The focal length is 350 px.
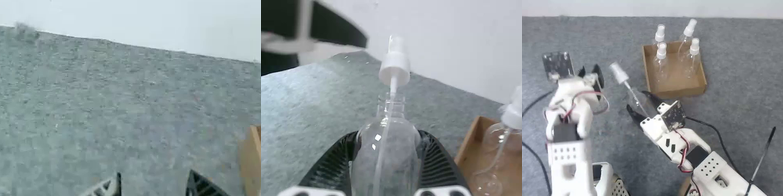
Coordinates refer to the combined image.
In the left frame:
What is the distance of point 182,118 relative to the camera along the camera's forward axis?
1.265ft

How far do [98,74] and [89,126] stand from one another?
7.5 centimetres

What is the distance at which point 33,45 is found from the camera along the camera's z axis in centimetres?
46.5

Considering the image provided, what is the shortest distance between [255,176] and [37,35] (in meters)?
0.331

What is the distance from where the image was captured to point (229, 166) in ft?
1.127

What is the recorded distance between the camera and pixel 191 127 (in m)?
0.378

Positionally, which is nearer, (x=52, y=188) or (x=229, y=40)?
(x=52, y=188)

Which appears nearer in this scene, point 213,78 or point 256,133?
point 256,133

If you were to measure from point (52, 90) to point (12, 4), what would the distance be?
154 mm

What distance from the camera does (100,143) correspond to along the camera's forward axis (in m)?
0.364

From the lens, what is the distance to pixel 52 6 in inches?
19.19

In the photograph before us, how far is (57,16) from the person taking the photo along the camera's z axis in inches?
19.41

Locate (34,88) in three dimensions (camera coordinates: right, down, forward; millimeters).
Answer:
(-107, -9, 412)

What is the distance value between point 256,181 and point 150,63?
0.663 ft

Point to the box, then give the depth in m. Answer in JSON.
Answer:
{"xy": [258, 158], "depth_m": 0.297}

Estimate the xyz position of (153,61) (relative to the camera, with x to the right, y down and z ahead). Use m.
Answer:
(0.029, -0.045, 0.440)

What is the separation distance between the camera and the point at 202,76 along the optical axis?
43.1cm
